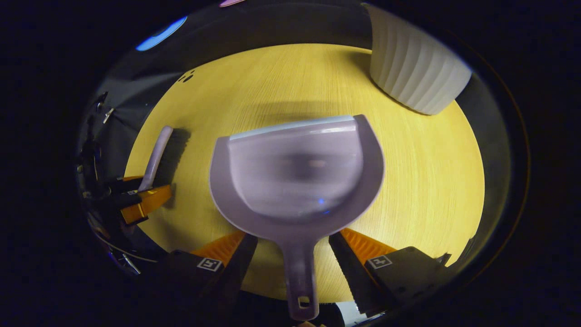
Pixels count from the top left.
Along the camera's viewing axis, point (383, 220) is 0.146 m out.
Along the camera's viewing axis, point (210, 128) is 0.219 m out.
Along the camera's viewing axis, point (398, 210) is 0.146 m out.
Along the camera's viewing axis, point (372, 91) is 0.203 m out.
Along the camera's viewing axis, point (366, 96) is 0.201 m out.
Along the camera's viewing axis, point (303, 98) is 0.212 m out.
